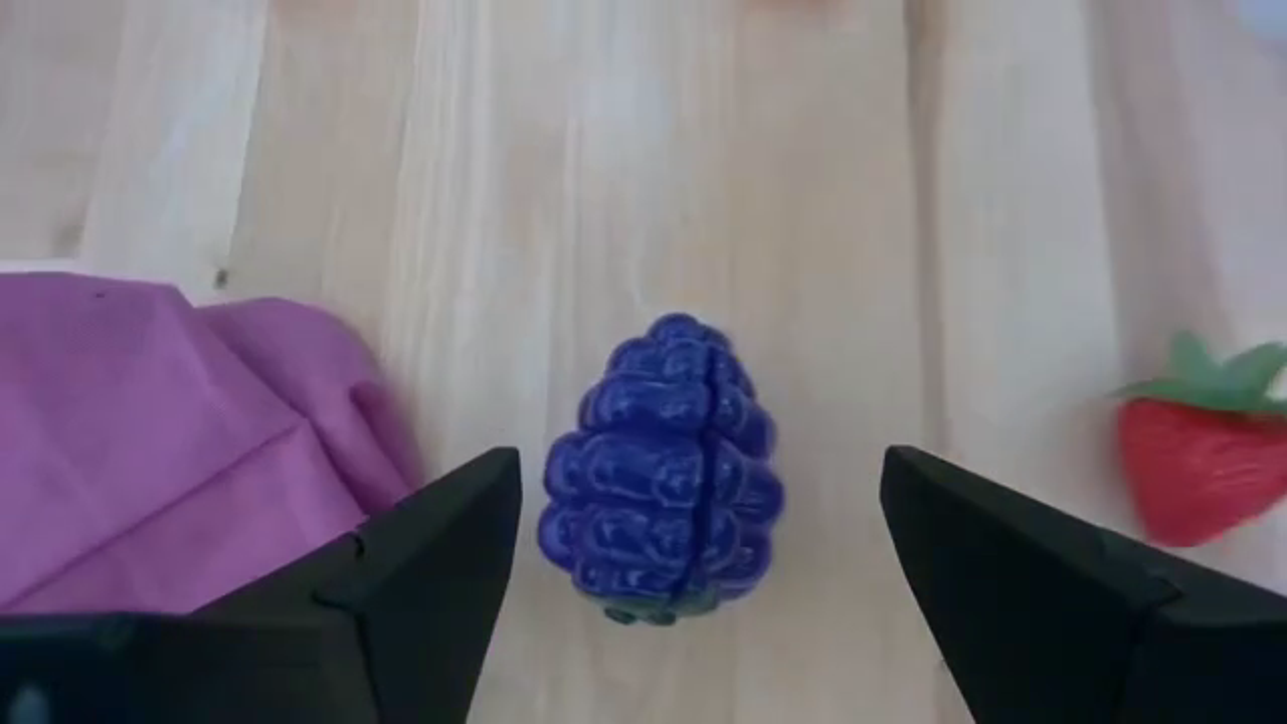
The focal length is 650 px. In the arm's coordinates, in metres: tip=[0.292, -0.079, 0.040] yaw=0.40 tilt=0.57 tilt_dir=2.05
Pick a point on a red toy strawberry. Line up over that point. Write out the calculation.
Red toy strawberry: at (1203, 453)
Where the gripper would land: (708, 482)
Error right in the image ≈ 0.100 m
Error up in the image ≈ 0.006 m
Image right, in the arm's axes = (cos(yaw), sin(yaw)) = (cos(0.40), sin(0.40)) = (0.921, 0.389)
Image up, in the arm's axes = (-sin(yaw), cos(yaw)) = (-0.389, 0.921)
Move = error right × image right + error up × image up = 0.100 × (0.921, 0.389) + 0.006 × (-0.389, 0.921) = (0.090, 0.044) m
New position = tip + move = (0.292, -0.079) + (0.090, 0.044) = (0.382, -0.035) m
Distance to move = √(0.090² + 0.044²) = 0.100 m
Lined up before moving (within 0.02 m)? 0.100 ≥ 0.02, so no
